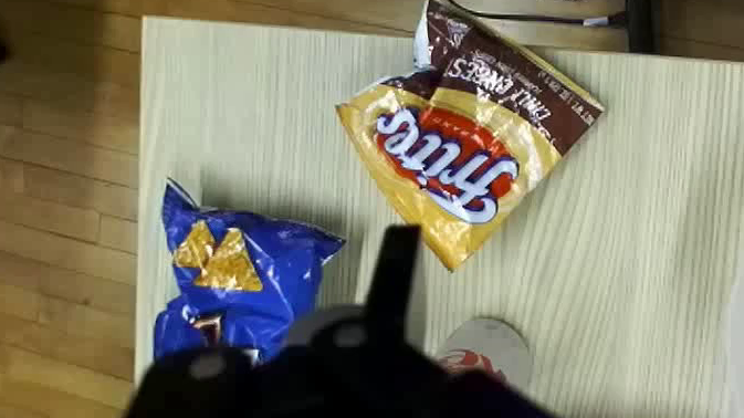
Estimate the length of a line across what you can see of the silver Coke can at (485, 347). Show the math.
Real size: about 5.6 cm
Opposite edges: (448, 337), (532, 360)
Size in the image = sqrt((532 - 448)^2 + (360 - 337)^2) = 87 px
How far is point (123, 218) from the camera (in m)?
1.426
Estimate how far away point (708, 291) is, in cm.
48.0
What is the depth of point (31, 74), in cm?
143.8
